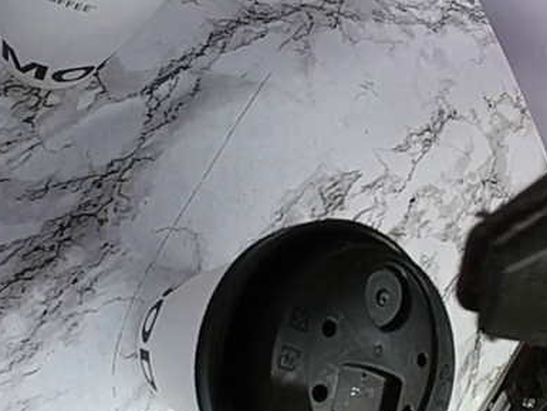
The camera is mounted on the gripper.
- How far are pixel 378,272 and pixel 291,410 from each other? [inches] Roughly is fine.
= 2
- Can you tell how far pixel 19,330 is from the camera? [inches] Roughly is fine.
= 7
- Give me the range from the camera to pixel 291,46. [inches] Roughly is fine.
= 12
- How big is the depth gap between pixel 419,322 and pixel 291,410? [inches] Roughly is fine.
= 1
- What's the distance to pixel 378,272 from the camera position? [inches] Roughly is fine.
= 5
